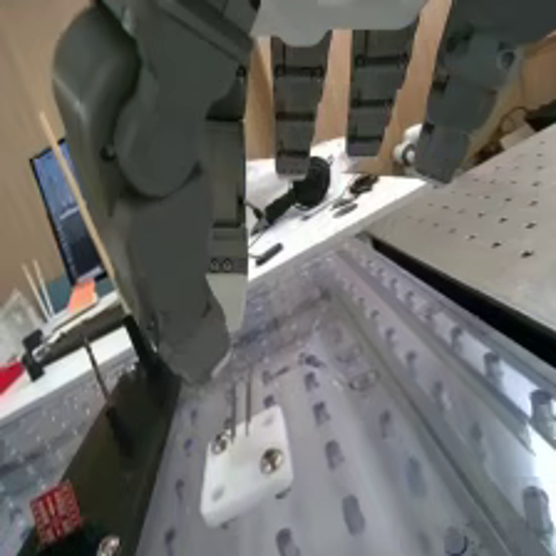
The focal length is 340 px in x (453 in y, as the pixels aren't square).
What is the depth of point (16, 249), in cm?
261.7
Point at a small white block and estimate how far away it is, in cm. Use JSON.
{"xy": [237, 482], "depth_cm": 14.3}
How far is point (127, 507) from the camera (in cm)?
16.0
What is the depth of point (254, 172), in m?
1.060
